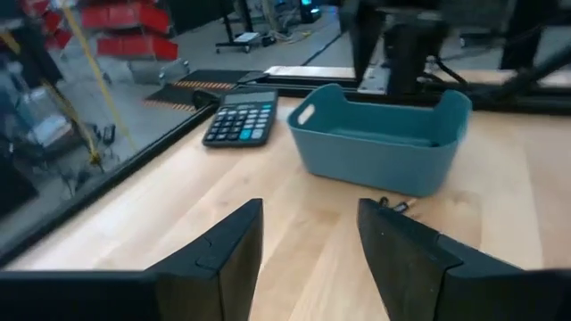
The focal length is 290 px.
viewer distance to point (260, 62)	389.6 centimetres
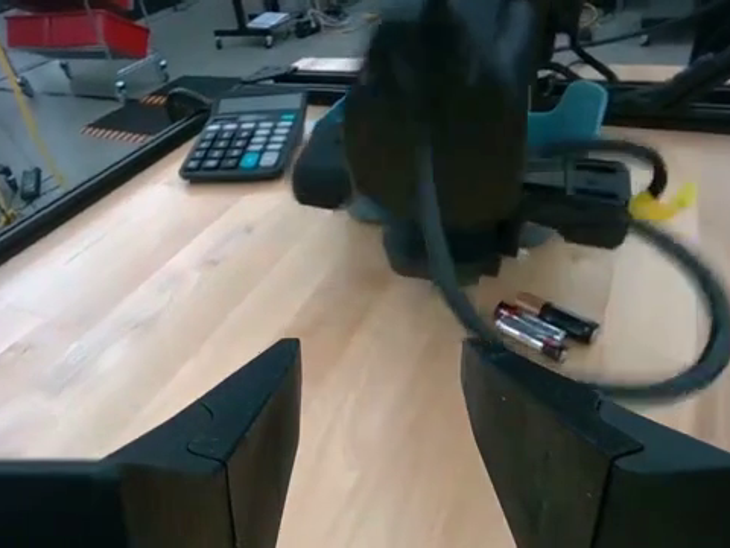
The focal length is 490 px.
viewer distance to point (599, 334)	30.5 centimetres
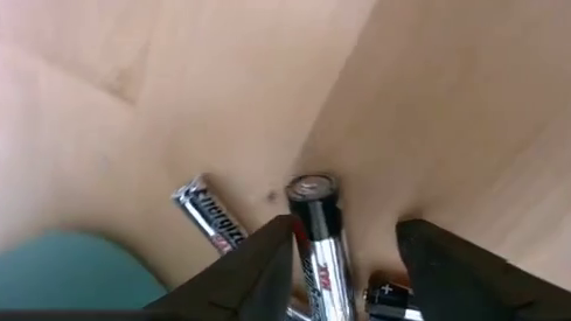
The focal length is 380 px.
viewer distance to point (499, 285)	6.1 centimetres
